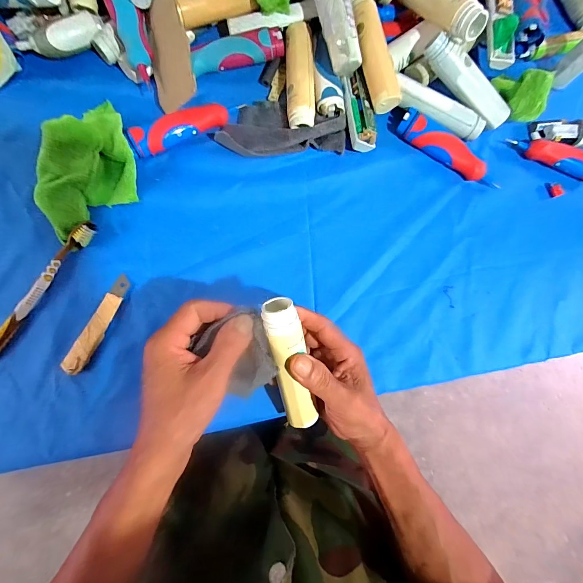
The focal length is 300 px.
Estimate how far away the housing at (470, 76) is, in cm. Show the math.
Endpoints: (432, 42), (503, 123)
Real size ≈ 13.6 cm
Size in the image = √((503 − 432)² + (123 − 42)²) = 108 px
Distance from the camera = focal length × real size / size in the image = 300 × 13.6 / 108 = 37.8 cm
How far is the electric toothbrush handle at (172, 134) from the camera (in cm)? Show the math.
Endpoints: (130, 146), (227, 111)
Real size ≈ 12.2 cm
Size in the image = √((227 − 130)² + (146 − 111)²) = 103 px
Distance from the camera = focal length × real size / size in the image = 300 × 12.2 / 103 = 35.5 cm
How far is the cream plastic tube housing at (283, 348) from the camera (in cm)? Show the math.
Endpoints: (276, 297), (308, 428)
Real size ≈ 12.9 cm
Size in the image = √((308 − 276)² + (428 − 297)²) = 135 px
Distance from the camera = focal length × real size / size in the image = 300 × 12.9 / 135 = 28.7 cm
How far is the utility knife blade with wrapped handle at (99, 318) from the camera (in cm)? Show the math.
Endpoints: (128, 279), (67, 374)
Real size ≈ 12.2 cm
Size in the image = √((128 − 67)² + (374 − 279)²) = 113 px
Distance from the camera = focal length × real size / size in the image = 300 × 12.2 / 113 = 32.4 cm
